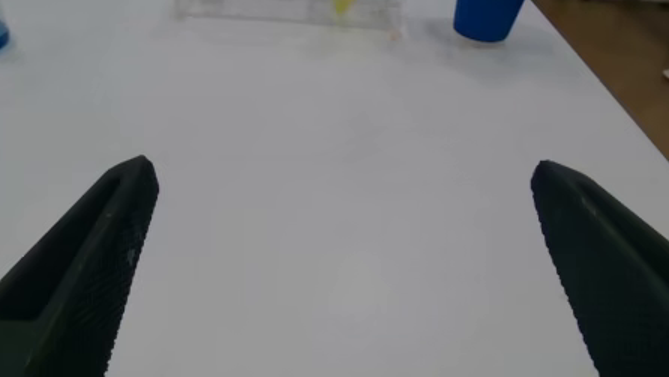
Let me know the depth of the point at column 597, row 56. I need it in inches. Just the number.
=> 88.7
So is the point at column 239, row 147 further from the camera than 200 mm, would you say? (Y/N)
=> Y
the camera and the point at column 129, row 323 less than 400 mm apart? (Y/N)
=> Y
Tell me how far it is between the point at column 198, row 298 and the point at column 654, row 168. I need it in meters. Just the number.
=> 0.358
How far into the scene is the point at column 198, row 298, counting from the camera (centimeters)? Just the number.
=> 26.1
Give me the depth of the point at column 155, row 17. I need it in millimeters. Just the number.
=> 504
